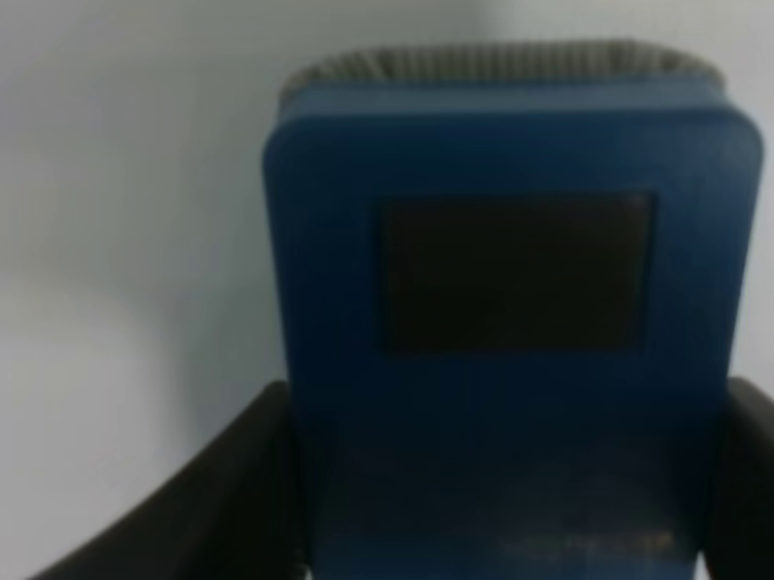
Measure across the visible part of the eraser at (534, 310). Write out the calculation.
Real size: about 5.2 cm
Endpoints: (281, 310), (736, 310)
Apparent size = 736 - 281 = 455 px
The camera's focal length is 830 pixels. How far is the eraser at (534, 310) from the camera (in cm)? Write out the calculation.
Depth = focal length * real size / apparent size = 830 * 5.2 / 455 = 9.5 cm
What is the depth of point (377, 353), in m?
0.10
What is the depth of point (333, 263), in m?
0.09
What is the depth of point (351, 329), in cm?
9.6
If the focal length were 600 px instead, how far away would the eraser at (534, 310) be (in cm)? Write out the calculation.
Depth = focal length * real size / apparent size = 600 * 5.2 / 455 = 6.9 cm
